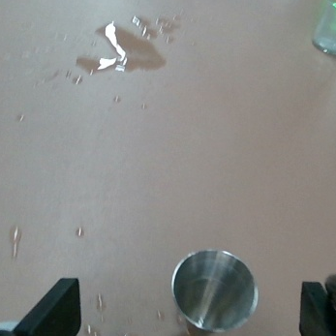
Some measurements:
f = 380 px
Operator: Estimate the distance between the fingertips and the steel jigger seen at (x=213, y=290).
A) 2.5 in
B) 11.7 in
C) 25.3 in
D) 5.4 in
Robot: A
